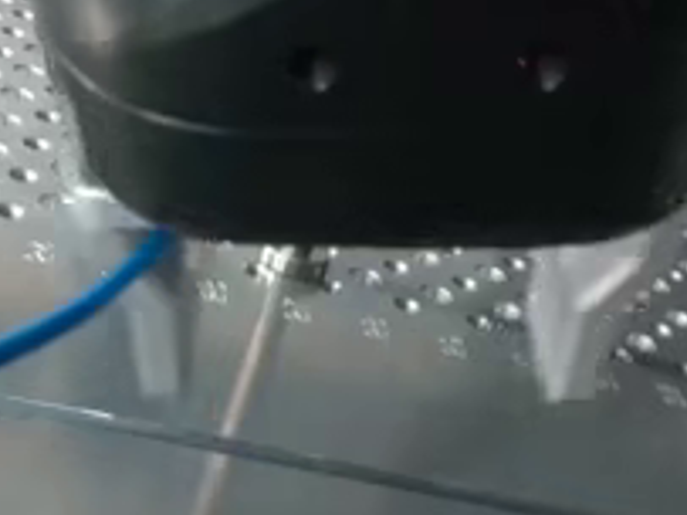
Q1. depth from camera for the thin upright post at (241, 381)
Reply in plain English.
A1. The distance between the lens and the thin upright post at (241, 381) is 21.0 centimetres.

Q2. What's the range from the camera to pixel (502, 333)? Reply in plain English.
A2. Looking through the camera, pixel (502, 333) is about 26.4 centimetres away.

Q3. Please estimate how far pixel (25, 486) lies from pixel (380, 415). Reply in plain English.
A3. The real-world distance between pixel (25, 486) and pixel (380, 415) is approximately 7.9 centimetres.

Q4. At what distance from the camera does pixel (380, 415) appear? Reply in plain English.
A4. Measured from the camera, pixel (380, 415) is 21.5 centimetres away.

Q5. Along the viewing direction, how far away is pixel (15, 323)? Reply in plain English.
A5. The camera is separated from pixel (15, 323) by 20.1 centimetres.

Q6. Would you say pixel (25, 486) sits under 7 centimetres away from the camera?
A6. no

